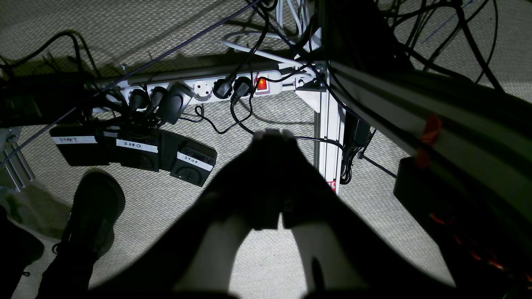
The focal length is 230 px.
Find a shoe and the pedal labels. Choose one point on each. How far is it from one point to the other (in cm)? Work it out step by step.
Shoe: pixel (94, 212), depth ~ 54.0 cm
Pedal labels: pixel (137, 146), depth ~ 49.8 cm
Offset in the image plane ~ 20.5 cm
Depth offset = 54.0 - 49.8 = 4.2 cm
Total distance = sqrt(offset in the image plane**2 + depth offset**2) = sqrt(20.5**2 + 4.2**2) = 20.9 cm
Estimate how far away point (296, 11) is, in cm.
41.6
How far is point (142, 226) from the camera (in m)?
0.674
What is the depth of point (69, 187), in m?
0.580
